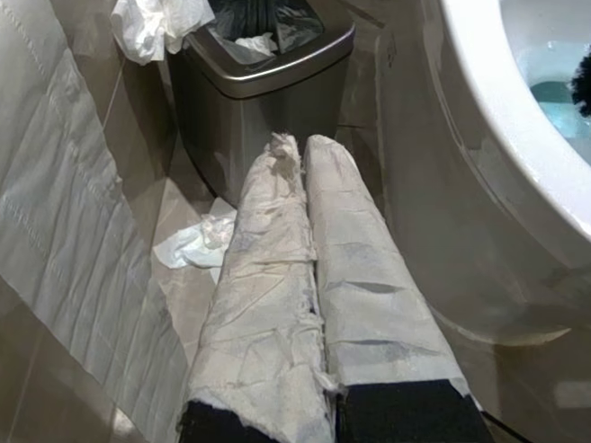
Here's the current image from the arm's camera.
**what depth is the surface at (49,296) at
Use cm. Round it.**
26 cm, roughly.

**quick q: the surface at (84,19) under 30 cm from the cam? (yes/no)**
no

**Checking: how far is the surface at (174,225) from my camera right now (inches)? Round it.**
Looks like 33 in.

